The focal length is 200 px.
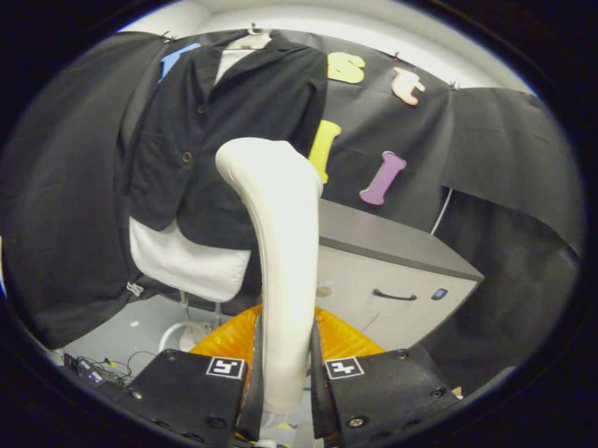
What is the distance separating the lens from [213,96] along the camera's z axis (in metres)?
0.319

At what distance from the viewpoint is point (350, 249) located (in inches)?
13.40

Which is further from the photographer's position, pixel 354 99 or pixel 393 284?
pixel 354 99

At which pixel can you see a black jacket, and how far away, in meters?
[222, 130], 0.355 meters

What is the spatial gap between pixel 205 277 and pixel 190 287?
78 millimetres

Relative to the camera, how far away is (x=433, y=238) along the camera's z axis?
59.3 centimetres

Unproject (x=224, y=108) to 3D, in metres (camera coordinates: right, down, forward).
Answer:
(-0.155, -0.285, 0.338)

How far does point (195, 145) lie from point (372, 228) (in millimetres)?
474

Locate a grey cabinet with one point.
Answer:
(390,274)

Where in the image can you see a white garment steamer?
(282, 249)

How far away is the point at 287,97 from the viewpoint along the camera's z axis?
348 mm

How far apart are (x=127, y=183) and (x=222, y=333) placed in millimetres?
533

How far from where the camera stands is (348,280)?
37.0 centimetres

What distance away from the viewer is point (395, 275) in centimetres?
35.8

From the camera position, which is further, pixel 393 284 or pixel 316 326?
pixel 393 284

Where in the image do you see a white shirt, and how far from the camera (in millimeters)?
(185, 264), 438 millimeters

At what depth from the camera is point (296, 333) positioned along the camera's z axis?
0.096 meters

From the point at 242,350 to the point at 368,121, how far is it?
0.982 m

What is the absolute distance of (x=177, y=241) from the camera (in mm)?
429

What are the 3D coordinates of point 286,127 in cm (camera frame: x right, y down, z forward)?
(-2.4, -22.9, 36.8)
